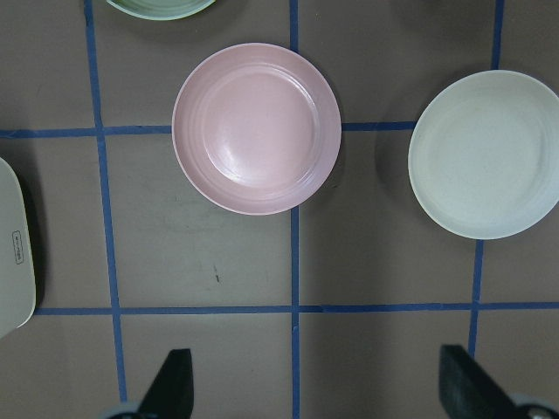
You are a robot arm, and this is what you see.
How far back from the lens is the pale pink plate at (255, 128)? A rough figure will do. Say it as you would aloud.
twenty inches
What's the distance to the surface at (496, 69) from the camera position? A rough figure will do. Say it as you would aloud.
nineteen inches
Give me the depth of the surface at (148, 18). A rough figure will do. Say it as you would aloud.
eighteen inches
